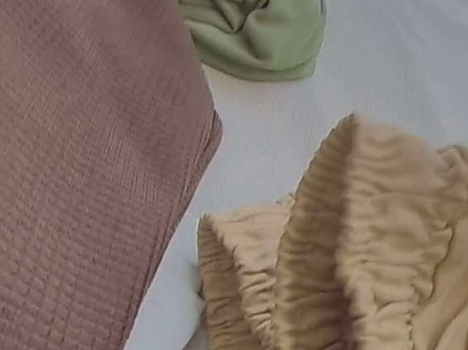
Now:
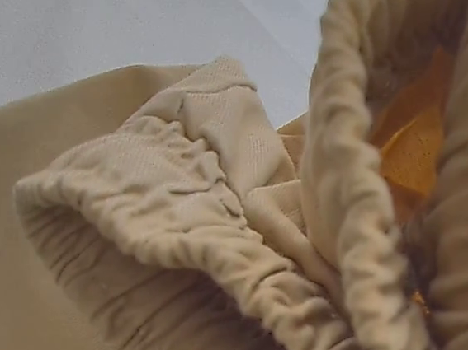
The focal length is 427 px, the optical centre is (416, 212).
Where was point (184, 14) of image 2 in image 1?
[463, 57]
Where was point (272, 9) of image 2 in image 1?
out of view
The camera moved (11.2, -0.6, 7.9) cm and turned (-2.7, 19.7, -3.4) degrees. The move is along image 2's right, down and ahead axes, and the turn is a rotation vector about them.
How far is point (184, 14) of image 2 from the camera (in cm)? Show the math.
Same point in image 1: (463, 57)
Lens distortion: too large to triangulate
Depth by eye ≈ 31.0 cm
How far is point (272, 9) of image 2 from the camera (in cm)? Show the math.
Same point in image 1: out of view, so can't triangulate
Depth by eye ≈ 49.0 cm
